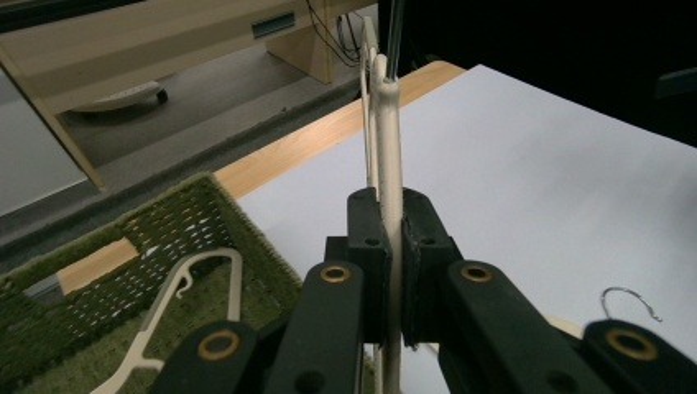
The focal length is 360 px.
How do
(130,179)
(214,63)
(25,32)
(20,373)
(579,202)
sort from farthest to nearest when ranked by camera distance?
(214,63) → (130,179) → (25,32) → (579,202) → (20,373)

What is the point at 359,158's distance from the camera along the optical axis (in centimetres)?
54.2

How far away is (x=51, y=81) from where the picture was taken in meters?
1.117

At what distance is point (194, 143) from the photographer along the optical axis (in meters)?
1.549

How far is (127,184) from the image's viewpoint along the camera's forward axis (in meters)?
1.377

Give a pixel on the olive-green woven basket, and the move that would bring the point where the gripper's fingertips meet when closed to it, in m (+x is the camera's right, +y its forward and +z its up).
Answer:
(165, 238), offset (-0.192, 0.239, -0.034)

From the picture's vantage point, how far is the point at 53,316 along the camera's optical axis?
31.4cm

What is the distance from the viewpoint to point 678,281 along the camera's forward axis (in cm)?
39.2

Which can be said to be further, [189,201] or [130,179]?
[130,179]

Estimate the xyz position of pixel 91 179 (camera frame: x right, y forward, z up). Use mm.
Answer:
(-954, 1310, 65)

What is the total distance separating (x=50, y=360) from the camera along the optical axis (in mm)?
335

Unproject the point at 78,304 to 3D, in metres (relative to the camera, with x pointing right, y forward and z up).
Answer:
(-0.248, 0.324, -0.099)

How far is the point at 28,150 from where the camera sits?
1.135m

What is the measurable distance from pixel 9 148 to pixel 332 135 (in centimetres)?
113.5

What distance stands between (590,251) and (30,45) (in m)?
1.463

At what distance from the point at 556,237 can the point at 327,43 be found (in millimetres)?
1580

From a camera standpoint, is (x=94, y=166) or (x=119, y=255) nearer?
(x=119, y=255)

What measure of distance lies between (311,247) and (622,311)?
0.341 meters
